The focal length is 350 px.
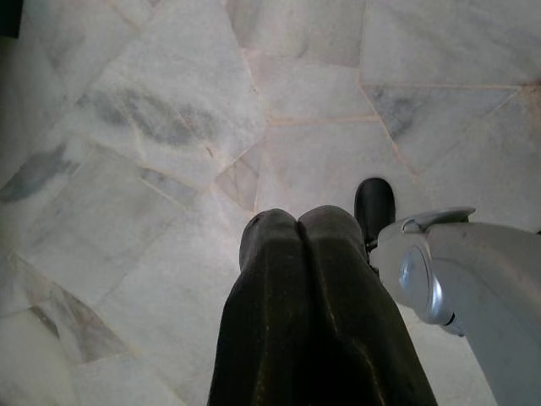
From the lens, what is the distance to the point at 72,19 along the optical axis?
0.729 meters

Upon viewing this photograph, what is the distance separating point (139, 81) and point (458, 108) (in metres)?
0.607

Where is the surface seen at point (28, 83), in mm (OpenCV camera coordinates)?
(-551, -270, 777)

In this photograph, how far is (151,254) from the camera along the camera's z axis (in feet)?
2.353

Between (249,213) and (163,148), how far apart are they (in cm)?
22.0

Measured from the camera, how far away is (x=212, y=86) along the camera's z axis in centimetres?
66.5

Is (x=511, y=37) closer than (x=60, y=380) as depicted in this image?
Yes

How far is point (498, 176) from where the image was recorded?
0.595 meters

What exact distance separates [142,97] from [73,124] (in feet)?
0.585

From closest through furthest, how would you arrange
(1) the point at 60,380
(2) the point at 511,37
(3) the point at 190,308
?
(2) the point at 511,37, (3) the point at 190,308, (1) the point at 60,380

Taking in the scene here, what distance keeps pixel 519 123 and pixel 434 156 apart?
5.78 inches

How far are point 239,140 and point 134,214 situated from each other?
27.1 centimetres

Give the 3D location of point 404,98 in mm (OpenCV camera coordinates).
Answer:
(237, -185, 608)

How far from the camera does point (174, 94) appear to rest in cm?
68.0

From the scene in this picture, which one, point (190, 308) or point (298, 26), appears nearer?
point (298, 26)

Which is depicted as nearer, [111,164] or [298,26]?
[298,26]

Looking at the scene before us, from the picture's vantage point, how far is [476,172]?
0.600m

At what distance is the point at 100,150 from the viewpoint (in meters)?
0.724

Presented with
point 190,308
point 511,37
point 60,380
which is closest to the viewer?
point 511,37

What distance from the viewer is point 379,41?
607mm

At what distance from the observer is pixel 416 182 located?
2.019 ft

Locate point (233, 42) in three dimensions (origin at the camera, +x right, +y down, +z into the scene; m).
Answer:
(-0.072, -0.304, 0.651)

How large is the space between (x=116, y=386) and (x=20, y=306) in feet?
0.981
